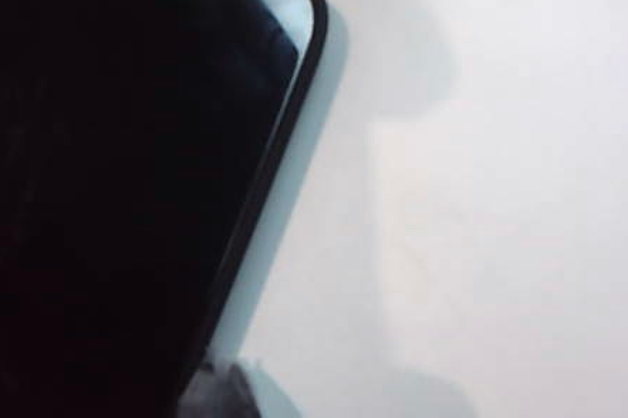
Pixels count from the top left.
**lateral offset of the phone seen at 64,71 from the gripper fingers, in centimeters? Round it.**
Left: 3 cm

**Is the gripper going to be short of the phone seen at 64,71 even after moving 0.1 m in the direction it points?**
No

